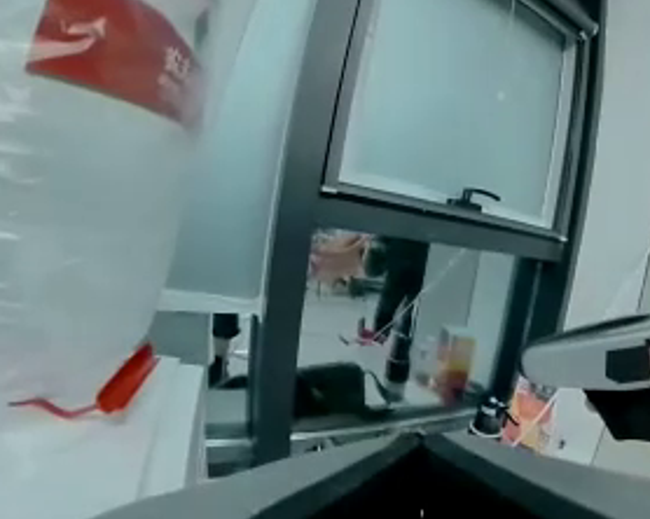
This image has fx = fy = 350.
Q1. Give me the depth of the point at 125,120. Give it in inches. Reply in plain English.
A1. Along the camera's viewing axis, the point at 125,120 is 7.6 inches out.

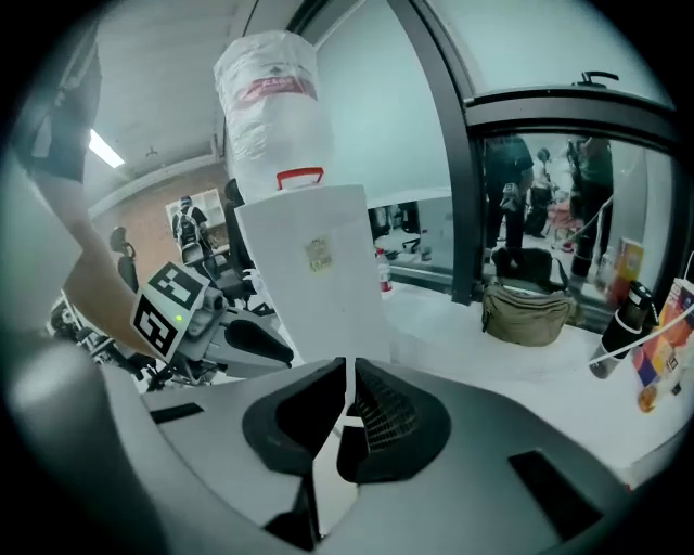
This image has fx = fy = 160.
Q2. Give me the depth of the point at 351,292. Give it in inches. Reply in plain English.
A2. Along the camera's viewing axis, the point at 351,292 is 16.0 inches out.

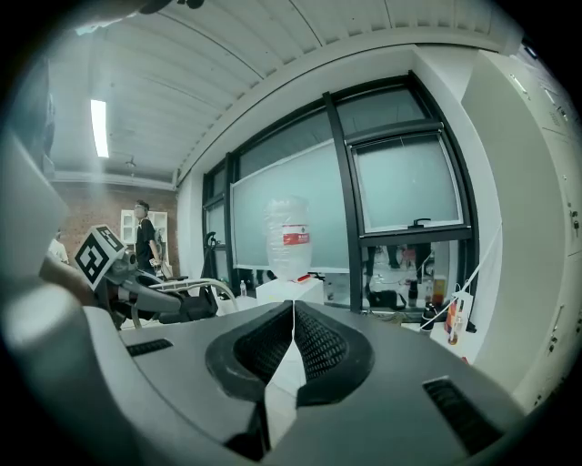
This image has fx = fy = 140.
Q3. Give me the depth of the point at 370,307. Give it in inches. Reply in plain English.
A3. Along the camera's viewing axis, the point at 370,307 is 43.7 inches out.

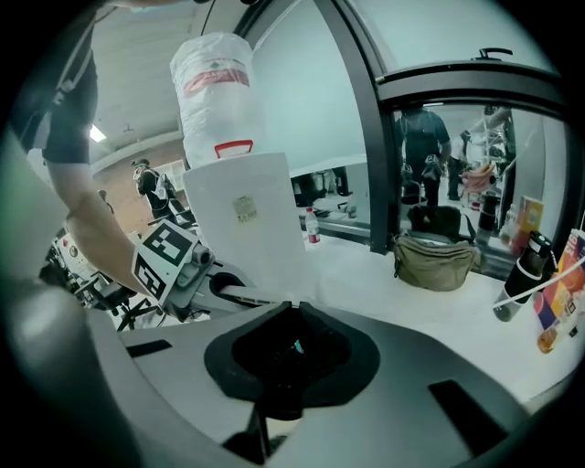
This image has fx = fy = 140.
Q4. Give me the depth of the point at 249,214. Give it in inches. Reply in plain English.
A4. Along the camera's viewing axis, the point at 249,214 is 13.6 inches out.

